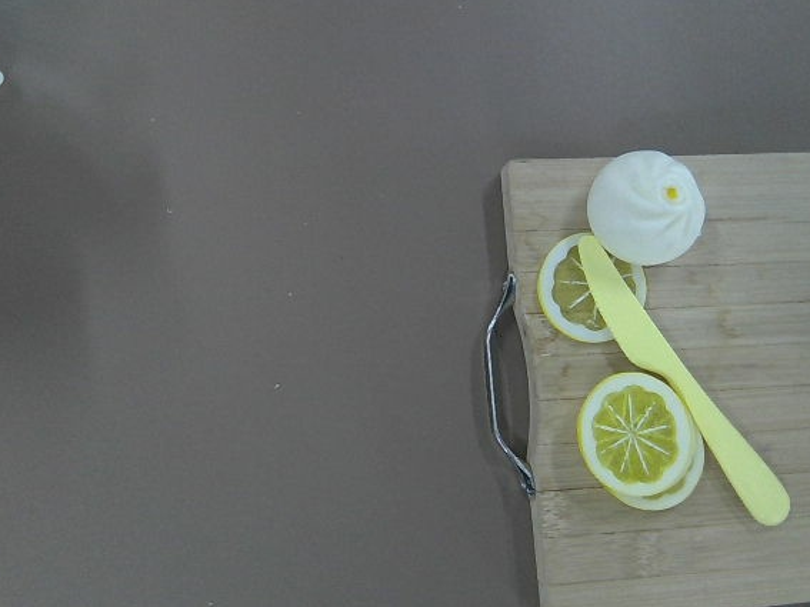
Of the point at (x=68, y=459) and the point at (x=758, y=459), the point at (x=68, y=459) is lower.
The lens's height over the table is 0.351 metres.
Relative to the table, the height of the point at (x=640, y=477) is 0.028 metres.
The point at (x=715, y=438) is 0.019 metres above the table.
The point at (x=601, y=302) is 0.019 metres above the table.
